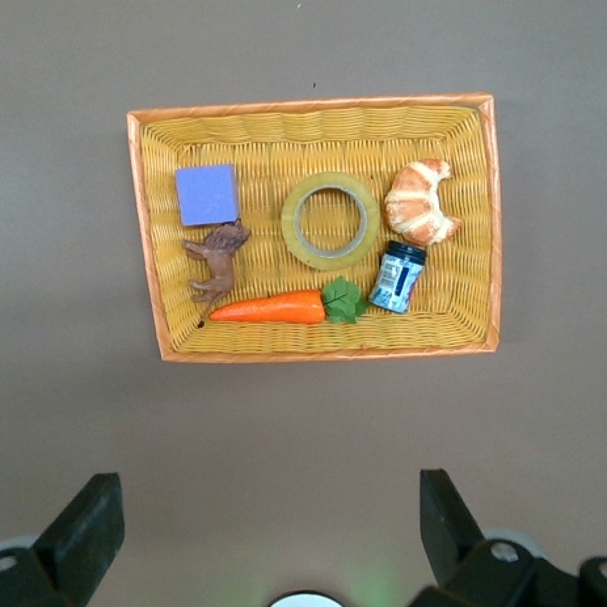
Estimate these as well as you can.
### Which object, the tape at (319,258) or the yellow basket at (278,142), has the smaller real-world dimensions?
tape

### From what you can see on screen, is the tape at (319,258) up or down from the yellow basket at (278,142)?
down

